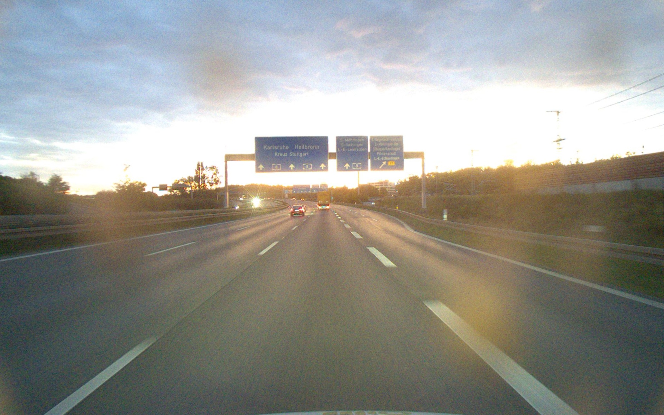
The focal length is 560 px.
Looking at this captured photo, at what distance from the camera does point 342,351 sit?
6.03 meters

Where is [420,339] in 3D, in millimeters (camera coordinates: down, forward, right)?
(1513, 6564, 976)

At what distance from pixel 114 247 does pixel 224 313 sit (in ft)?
50.4

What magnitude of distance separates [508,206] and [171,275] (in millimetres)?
43271

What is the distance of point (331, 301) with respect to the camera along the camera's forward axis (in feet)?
30.1

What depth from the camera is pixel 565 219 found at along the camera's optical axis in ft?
123

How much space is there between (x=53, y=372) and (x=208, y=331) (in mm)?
1995

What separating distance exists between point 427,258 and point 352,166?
52.2 metres

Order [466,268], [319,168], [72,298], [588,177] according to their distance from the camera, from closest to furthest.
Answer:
[72,298] → [466,268] → [588,177] → [319,168]

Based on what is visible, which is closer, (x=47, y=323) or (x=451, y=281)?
(x=47, y=323)

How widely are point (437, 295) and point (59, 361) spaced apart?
246 inches

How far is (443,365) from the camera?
5518 millimetres

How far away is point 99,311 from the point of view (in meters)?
8.34

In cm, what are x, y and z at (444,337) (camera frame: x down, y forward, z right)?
(151, 661, 127)

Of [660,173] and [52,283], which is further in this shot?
[660,173]

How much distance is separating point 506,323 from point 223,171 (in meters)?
62.9

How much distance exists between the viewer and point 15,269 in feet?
45.9

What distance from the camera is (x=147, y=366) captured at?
547cm

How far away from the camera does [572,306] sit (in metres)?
8.72

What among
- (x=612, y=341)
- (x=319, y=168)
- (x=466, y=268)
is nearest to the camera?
(x=612, y=341)

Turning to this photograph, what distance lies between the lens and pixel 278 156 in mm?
68342

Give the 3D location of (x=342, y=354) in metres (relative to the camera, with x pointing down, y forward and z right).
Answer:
(1.52, 5.93, 0.06)
